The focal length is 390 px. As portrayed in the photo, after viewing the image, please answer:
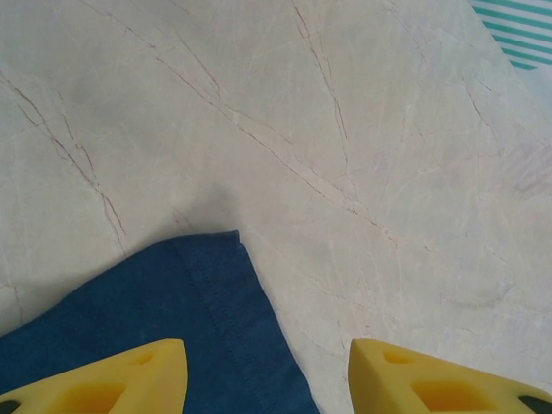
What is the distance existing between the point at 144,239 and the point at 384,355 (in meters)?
0.099

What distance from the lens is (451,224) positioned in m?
0.234

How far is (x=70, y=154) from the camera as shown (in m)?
0.130

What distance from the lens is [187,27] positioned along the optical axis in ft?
0.480

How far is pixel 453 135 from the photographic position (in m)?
0.228

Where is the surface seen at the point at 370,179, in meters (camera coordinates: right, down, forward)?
(0.048, -0.014, 0.199)

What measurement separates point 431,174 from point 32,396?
210mm

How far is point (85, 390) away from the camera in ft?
0.228

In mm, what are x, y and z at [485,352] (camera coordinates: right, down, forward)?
(142, 98, 263)

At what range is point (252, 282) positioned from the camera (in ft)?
0.551

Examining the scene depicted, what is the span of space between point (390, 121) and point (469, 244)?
101mm

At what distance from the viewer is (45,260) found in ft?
0.421

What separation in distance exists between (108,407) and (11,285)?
0.078 m

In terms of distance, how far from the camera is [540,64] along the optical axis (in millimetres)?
248

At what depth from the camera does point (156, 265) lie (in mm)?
146

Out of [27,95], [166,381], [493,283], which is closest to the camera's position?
[166,381]

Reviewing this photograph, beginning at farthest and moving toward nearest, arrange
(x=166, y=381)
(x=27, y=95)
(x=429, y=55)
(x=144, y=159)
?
(x=429, y=55), (x=144, y=159), (x=27, y=95), (x=166, y=381)

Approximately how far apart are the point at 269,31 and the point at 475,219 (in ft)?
0.566

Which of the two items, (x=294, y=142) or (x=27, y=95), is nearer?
(x=27, y=95)

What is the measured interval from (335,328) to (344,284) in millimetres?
23

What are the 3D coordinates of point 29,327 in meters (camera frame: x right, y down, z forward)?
(-0.083, 0.040, 0.126)

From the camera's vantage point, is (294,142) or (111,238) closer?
(111,238)
